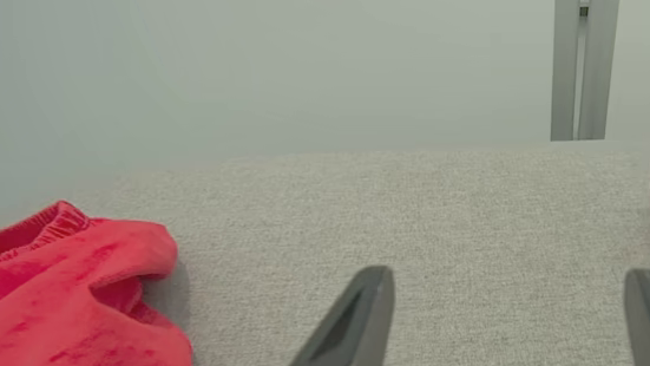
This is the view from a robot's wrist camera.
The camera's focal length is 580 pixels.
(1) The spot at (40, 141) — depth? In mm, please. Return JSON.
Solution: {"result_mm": 914}
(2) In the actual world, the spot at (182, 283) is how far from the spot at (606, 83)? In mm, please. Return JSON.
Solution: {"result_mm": 616}
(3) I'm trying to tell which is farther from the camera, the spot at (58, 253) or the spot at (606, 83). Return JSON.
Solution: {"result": "spot at (606, 83)"}
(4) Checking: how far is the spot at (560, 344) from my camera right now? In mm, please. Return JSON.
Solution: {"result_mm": 240}
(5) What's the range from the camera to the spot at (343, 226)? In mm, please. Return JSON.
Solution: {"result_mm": 371}
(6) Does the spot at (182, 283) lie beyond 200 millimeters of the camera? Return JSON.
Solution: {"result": true}
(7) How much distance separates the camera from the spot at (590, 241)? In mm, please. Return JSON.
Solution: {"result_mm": 305}
